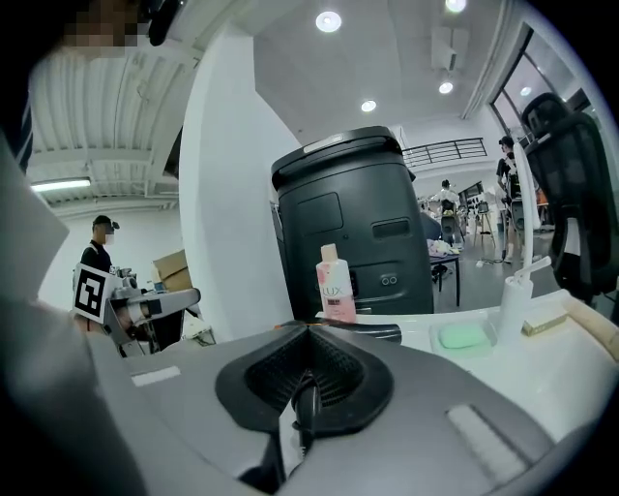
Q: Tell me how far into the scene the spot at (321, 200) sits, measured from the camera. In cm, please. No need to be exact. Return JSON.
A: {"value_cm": 48}
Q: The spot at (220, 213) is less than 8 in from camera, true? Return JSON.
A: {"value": false}
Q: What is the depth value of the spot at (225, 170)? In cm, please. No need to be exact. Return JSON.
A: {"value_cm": 36}
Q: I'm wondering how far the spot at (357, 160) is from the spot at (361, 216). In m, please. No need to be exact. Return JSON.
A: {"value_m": 0.19}
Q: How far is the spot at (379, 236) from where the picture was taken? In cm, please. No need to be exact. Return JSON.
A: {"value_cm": 43}
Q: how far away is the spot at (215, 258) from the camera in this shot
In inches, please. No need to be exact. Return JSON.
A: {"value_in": 12}
